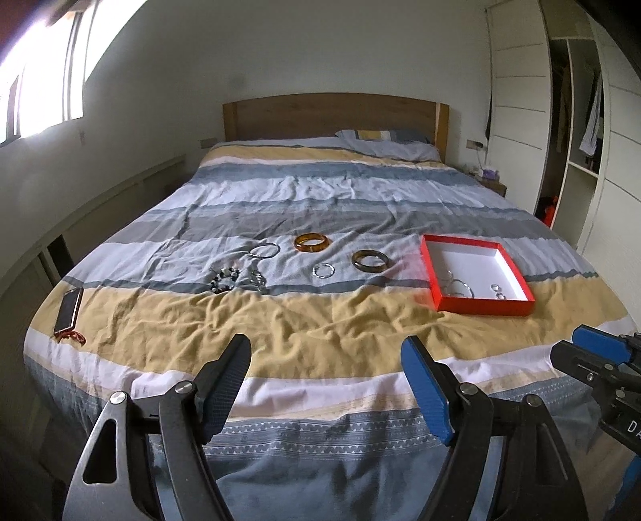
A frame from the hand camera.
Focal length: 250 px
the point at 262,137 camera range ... 173.4 cm
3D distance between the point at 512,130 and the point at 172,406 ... 234.8 cm
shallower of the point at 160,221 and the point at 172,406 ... The point at 172,406
